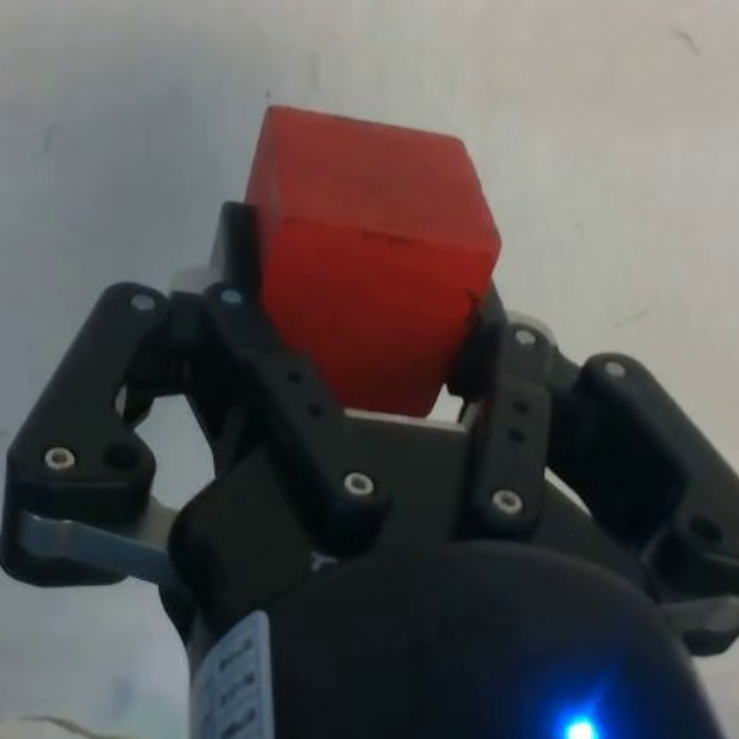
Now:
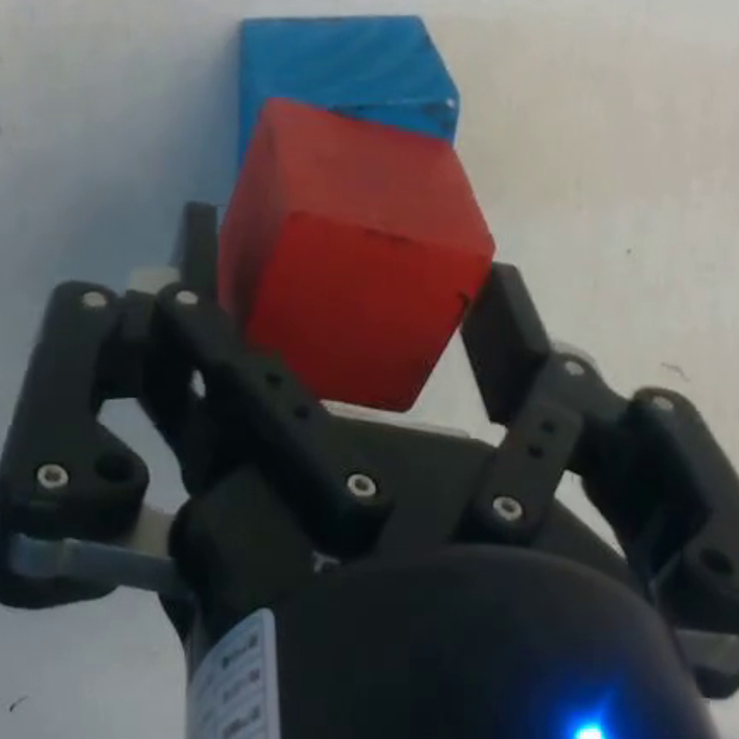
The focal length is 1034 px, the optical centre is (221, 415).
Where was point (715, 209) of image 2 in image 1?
out of view
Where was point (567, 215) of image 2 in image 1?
out of view
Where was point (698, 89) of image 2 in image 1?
out of view
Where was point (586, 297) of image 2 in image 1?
out of view
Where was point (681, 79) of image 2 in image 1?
out of view
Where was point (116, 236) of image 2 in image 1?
out of view
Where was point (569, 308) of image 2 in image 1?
out of view
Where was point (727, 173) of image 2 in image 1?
out of view
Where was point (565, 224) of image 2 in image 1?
out of view
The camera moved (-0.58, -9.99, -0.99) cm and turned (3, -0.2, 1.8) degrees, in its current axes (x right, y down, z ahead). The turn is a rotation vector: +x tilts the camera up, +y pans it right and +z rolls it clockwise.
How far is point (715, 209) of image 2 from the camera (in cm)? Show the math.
In image 1: out of view, so can't triangulate
Depth: about 33.6 cm
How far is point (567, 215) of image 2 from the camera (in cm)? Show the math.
In image 1: out of view, so can't triangulate
Depth: about 33.4 cm
